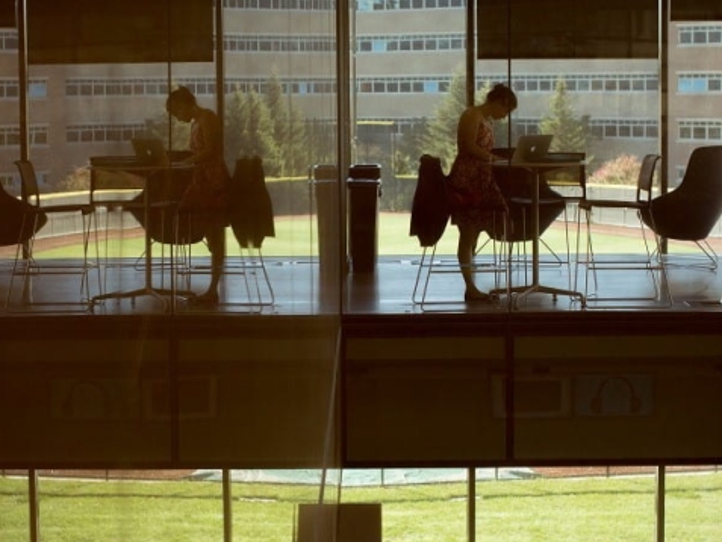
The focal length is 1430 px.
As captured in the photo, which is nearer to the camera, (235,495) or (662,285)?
(235,495)

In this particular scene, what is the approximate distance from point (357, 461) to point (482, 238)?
2.81 m

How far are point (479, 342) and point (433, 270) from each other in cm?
250

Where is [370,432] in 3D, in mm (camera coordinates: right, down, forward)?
(64, 1129, 10015)

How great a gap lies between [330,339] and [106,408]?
166 inches

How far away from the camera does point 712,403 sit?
10071 mm

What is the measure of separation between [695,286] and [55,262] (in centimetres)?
1086

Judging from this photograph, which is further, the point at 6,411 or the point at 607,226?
the point at 607,226

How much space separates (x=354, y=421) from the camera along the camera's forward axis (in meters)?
9.99

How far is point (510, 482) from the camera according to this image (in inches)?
928

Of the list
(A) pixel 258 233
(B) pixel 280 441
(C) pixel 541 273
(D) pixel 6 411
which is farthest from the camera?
(C) pixel 541 273

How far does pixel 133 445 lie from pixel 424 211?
29.3ft

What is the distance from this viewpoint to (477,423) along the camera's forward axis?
1018 centimetres

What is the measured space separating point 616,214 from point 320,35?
834 cm

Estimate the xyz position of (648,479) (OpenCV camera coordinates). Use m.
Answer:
(4.59, 3.32, 22.87)

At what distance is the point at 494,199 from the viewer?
29.9 feet

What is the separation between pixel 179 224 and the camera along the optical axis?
0.74 m

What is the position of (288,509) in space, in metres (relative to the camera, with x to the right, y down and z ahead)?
(-0.10, 0.31, 1.87)

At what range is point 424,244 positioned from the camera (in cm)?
972

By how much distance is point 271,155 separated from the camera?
1692 millimetres

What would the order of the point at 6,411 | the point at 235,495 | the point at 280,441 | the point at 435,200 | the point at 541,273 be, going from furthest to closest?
the point at 541,273 → the point at 435,200 → the point at 280,441 → the point at 235,495 → the point at 6,411

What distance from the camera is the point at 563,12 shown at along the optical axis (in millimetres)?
12237
